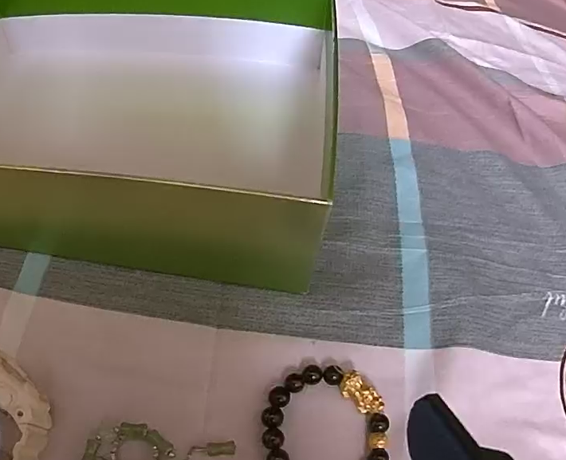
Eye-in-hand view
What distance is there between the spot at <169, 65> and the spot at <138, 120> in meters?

0.068 m

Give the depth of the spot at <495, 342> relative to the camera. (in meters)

0.243 m

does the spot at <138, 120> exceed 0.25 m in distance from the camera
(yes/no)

yes

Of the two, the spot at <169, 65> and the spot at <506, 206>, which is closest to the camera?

the spot at <506, 206>

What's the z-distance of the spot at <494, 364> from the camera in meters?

0.235 m

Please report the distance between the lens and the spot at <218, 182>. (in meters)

0.288 m

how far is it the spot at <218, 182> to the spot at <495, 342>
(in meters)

0.182 m

